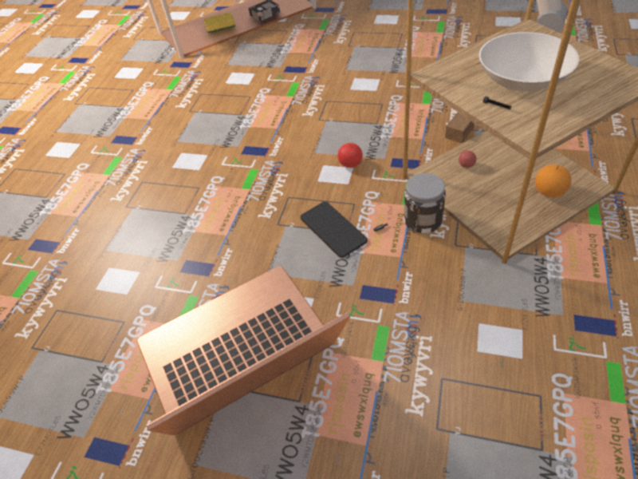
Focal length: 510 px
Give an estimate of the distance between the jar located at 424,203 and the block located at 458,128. About 33 cm.
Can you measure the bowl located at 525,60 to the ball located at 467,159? About 25 cm.
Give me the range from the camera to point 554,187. About 106 cm.
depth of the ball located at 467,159 About 116 cm.
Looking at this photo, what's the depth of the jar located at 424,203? About 102 cm.
